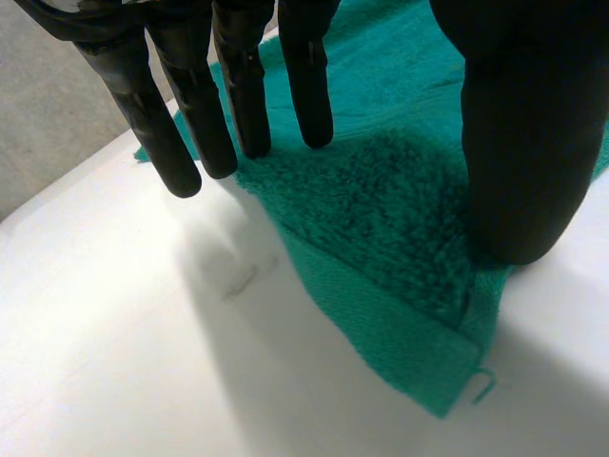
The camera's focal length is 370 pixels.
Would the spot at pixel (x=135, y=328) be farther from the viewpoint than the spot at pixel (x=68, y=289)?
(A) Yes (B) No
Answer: (B)
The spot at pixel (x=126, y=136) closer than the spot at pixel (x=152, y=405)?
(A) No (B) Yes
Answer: (A)
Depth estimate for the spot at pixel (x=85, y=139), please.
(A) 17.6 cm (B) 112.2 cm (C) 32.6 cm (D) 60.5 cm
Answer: (D)
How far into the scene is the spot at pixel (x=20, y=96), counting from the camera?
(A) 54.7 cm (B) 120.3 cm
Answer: (A)
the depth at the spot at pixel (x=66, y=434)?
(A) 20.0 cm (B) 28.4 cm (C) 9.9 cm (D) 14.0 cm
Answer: (D)
